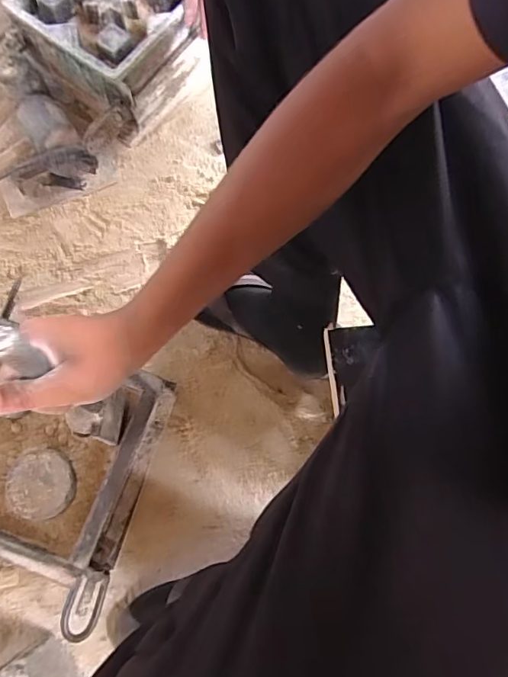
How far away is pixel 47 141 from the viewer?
2.304 feet

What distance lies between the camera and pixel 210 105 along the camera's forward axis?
826 millimetres

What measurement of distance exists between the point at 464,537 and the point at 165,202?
2.047 ft

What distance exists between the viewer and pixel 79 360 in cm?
34.1

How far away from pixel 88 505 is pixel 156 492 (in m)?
0.12

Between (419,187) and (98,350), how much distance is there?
29.3 cm

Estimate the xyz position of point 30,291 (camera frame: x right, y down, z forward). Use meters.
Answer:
(-0.328, -0.068, 0.697)

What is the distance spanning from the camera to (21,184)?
0.72 metres

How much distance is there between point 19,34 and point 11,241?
0.31 metres

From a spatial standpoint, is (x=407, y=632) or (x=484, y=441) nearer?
(x=407, y=632)

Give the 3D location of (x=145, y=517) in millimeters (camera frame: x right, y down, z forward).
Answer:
(-143, 230, 626)

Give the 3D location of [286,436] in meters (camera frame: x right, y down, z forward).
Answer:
(0.039, 0.132, 0.674)

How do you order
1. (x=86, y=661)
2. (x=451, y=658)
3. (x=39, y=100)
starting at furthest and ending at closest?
(x=39, y=100) → (x=86, y=661) → (x=451, y=658)

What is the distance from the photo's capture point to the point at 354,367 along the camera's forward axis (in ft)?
1.73

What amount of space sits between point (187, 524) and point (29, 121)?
60.7 centimetres

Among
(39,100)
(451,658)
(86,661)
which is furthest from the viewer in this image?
(39,100)

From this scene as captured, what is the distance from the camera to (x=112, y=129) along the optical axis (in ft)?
2.46

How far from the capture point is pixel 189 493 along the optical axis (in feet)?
2.12

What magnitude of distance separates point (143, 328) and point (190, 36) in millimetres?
612

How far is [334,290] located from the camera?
579 mm

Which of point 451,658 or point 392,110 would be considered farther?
point 392,110

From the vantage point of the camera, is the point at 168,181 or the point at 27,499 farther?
the point at 168,181

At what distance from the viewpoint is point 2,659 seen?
566mm
